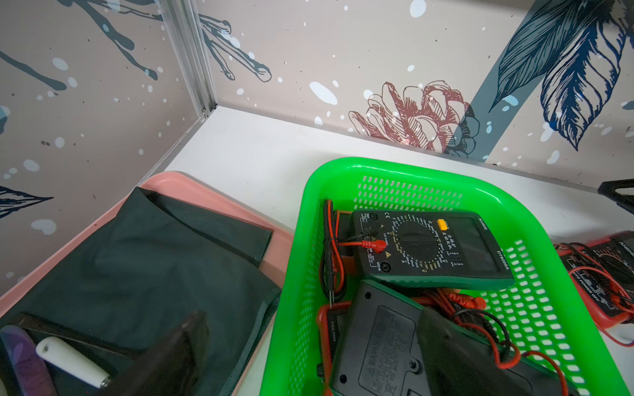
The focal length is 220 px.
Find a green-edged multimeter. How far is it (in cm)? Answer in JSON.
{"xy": [443, 250], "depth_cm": 23.7}
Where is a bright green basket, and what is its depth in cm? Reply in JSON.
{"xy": [540, 308], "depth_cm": 21.8}
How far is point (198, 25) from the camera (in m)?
0.423
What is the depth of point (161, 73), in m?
0.410
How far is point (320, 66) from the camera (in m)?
0.432
